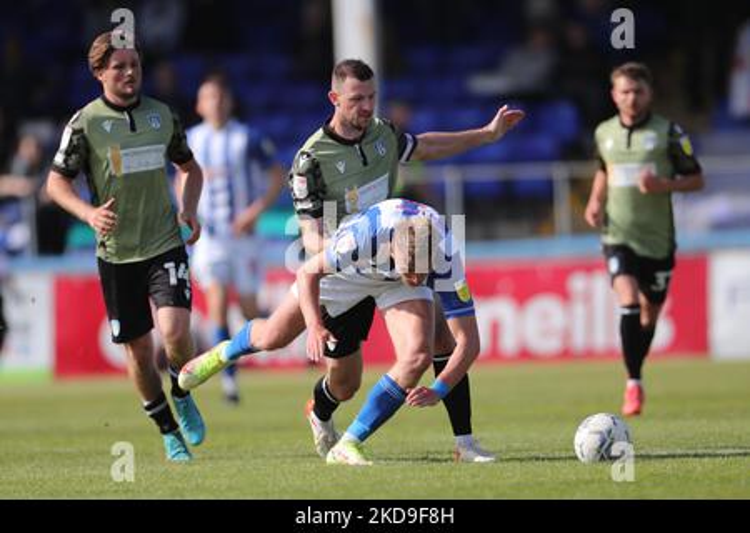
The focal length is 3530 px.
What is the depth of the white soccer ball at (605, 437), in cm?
1890.6
